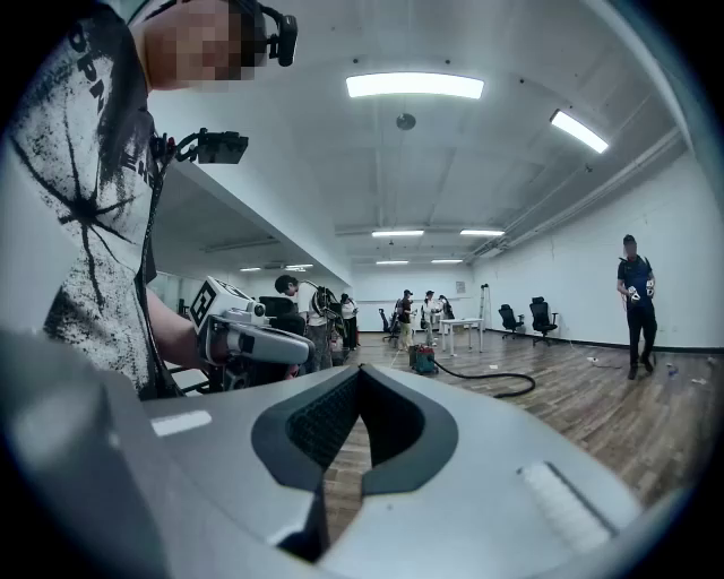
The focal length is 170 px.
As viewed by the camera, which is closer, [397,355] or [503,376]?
[503,376]

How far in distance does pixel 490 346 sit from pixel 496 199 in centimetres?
368.0

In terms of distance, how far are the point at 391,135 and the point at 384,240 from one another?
3.575 meters

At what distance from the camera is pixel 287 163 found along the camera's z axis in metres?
2.298

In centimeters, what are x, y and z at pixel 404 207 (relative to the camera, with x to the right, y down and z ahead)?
(110.4, -195.5, 413.5)

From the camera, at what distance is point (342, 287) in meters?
6.351

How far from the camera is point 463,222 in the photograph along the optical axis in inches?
179.44

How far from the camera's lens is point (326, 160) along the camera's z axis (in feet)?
9.097

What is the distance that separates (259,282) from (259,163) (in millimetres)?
5394

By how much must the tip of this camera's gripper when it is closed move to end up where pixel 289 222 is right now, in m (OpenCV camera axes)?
(-1.126, -1.022, 2.405)

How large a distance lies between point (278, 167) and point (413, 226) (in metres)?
3.919

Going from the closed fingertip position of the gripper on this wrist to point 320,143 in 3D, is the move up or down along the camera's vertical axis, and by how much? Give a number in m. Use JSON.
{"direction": "up", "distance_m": 2.441}

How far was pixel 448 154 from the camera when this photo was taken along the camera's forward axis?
2.506 m

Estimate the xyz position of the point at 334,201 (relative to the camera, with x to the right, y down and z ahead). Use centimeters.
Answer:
(-65.8, -200.4, 395.7)

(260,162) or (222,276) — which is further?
(222,276)

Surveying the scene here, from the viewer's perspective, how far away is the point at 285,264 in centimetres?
613.9

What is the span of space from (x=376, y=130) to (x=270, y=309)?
9.707ft

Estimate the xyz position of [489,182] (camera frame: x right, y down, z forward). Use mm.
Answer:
(2819, -2232, 2956)

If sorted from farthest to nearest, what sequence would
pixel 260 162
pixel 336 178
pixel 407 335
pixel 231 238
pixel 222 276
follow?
pixel 222 276
pixel 231 238
pixel 407 335
pixel 336 178
pixel 260 162

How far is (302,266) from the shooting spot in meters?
6.182

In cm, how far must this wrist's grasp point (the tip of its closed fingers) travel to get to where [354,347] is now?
446.3

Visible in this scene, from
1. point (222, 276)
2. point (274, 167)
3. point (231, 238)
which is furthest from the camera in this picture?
point (222, 276)

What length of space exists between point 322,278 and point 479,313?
20.401ft

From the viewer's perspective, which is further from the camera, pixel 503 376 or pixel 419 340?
pixel 419 340

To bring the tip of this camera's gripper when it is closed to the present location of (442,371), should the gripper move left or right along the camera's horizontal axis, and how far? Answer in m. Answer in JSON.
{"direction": "right", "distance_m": 1.360}

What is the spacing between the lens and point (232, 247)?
17.519 feet

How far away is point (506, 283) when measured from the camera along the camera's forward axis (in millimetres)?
4705
